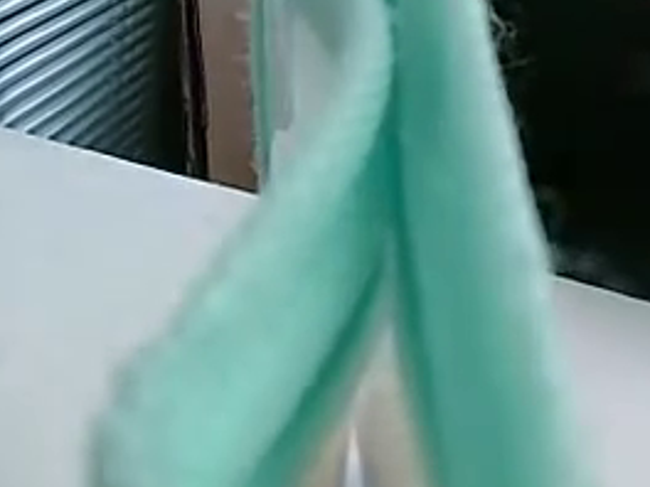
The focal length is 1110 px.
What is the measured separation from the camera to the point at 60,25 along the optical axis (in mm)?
1056

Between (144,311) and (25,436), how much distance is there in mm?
82

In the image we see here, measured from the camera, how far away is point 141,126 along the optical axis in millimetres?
1235

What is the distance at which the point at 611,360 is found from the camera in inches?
18.37

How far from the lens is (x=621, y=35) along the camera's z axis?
60.9cm

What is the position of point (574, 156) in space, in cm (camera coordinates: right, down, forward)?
(15.5, -5.4, 67.6)

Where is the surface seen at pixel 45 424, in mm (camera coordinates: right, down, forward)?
(-98, 63, 406)

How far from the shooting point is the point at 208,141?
3.670 ft

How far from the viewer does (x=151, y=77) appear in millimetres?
1224

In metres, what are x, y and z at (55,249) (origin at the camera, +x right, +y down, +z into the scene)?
(-0.117, 0.002, 0.497)

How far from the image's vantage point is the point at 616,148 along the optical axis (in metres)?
0.662

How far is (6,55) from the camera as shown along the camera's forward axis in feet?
3.247

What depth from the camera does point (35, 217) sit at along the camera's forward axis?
516 mm
